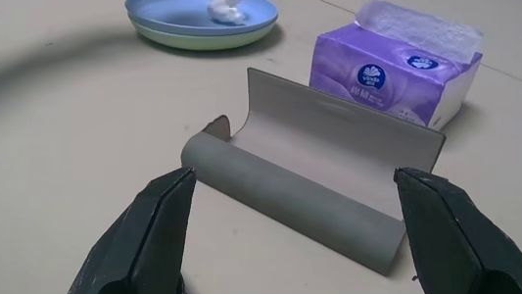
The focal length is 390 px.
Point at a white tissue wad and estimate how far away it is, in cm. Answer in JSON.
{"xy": [454, 41], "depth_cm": 31.4}
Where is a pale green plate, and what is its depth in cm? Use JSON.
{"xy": [196, 43], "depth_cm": 43.1}
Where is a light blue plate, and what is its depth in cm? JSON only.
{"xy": [174, 11], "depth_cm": 53.5}
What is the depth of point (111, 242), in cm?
8.7
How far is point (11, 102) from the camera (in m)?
0.336
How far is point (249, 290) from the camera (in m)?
0.204
